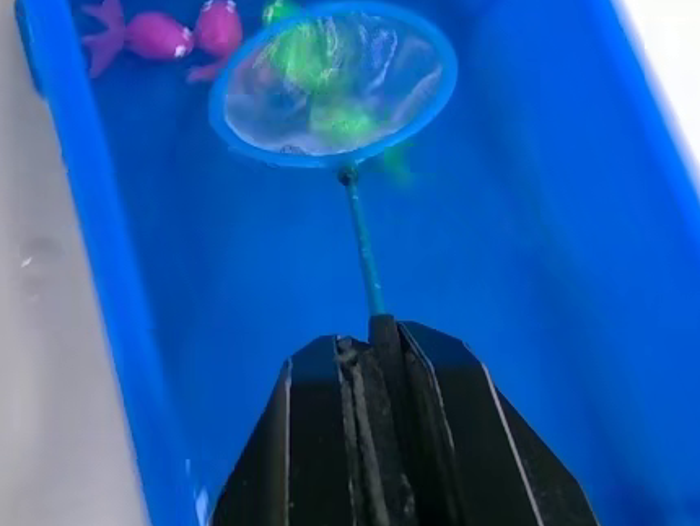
For this image, determine the depth of point 419,466. [millimetres] No need to be exact. Tell me briefly. Somewhere near 67 millimeters.
What depth would a depth sensor at the camera report for the green fish near 311,61 in millimetres? No need to be exact. Tell me briefly. Close to 201 millimeters.
Is the distance from the camera to point 21,334 smaller than the distance from the camera to point 352,30? Yes or no? yes
What's the camera depth reading for point 674,168 in millimetres? No need to be exact. Answer in a sentence. It's 203 millimeters away.
